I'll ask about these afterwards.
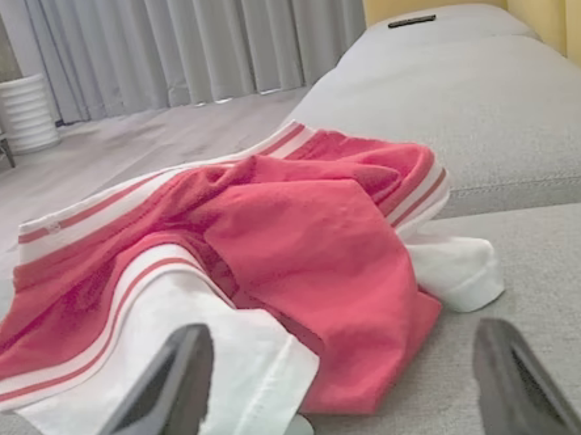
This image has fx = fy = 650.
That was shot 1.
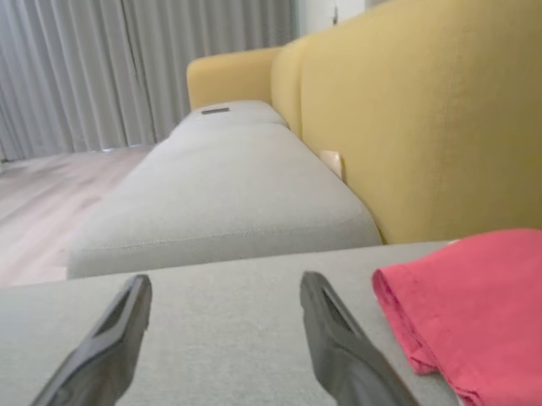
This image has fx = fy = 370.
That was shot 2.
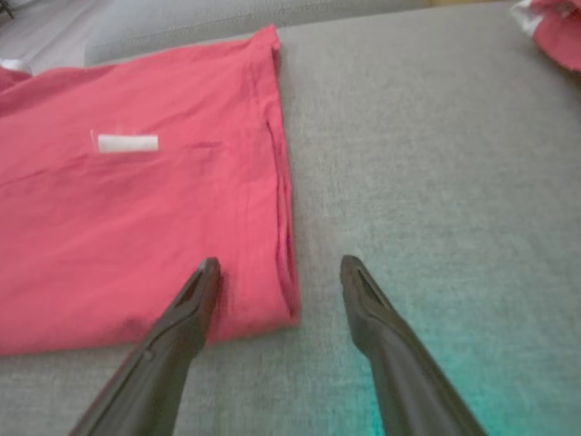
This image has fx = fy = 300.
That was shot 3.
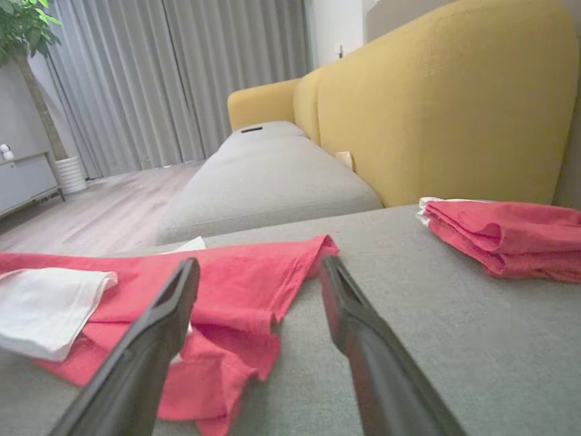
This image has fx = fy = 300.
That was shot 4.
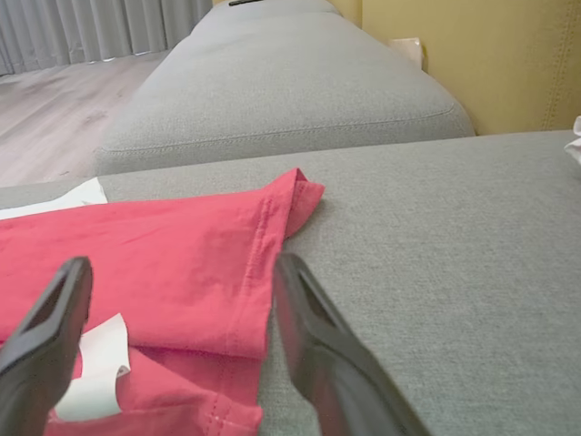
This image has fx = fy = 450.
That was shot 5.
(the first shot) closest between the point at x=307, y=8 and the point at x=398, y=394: point at x=398, y=394
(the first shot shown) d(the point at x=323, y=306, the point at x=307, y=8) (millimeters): 3795
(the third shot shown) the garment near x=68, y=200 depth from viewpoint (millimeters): 134
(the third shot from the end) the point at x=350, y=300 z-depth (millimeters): 86
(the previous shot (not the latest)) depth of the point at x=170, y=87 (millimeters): 3513
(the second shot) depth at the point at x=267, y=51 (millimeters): 2825
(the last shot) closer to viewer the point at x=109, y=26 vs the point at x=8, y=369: point at x=8, y=369
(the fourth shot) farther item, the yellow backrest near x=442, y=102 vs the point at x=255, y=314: yellow backrest near x=442, y=102
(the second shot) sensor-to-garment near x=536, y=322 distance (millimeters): 231
